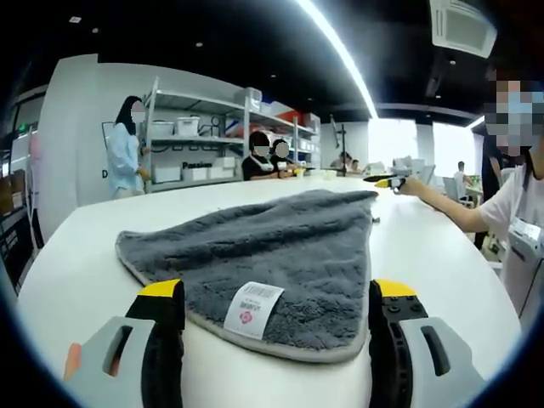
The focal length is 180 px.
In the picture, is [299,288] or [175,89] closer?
[299,288]

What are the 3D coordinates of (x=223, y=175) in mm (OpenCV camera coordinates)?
(-749, -415, 2499)

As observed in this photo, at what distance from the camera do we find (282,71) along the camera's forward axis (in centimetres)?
269.0

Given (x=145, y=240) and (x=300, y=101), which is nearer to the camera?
(x=145, y=240)

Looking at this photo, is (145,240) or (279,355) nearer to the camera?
(279,355)

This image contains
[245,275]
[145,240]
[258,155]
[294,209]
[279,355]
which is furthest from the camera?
[258,155]

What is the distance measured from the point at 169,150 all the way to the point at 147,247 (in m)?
2.62

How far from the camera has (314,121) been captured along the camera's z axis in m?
4.87

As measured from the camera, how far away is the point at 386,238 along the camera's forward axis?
25.7 cm

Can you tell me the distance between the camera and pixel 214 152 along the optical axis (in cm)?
289.6

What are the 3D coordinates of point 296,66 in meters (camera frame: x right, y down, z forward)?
(0.375, -2.465, 2.531)

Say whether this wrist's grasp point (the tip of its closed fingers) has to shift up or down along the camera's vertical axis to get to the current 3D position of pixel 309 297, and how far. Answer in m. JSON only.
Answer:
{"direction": "down", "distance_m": 0.022}

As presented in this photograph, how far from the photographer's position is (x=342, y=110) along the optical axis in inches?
189.71

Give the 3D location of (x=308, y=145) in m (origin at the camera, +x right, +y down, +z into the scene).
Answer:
(0.812, -1.451, 4.258)

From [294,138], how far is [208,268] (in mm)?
3857

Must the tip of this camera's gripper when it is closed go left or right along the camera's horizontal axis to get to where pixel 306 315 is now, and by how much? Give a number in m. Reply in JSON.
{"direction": "right", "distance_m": 0.024}

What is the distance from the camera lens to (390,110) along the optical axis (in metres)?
4.25

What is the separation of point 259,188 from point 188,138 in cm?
155.5

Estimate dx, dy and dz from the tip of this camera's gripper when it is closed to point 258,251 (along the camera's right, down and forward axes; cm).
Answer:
(-1.7, 0.4, 8.0)

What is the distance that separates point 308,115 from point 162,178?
14.741 ft

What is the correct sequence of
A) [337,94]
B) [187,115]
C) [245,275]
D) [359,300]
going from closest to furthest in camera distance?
1. [359,300]
2. [245,275]
3. [187,115]
4. [337,94]

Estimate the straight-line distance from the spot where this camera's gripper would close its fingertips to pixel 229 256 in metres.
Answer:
0.08

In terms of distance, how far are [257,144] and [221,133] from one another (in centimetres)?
146.0

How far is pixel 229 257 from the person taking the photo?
183 millimetres

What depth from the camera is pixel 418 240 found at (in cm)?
23.4

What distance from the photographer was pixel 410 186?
0.51 metres

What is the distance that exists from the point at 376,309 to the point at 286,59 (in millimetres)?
3319
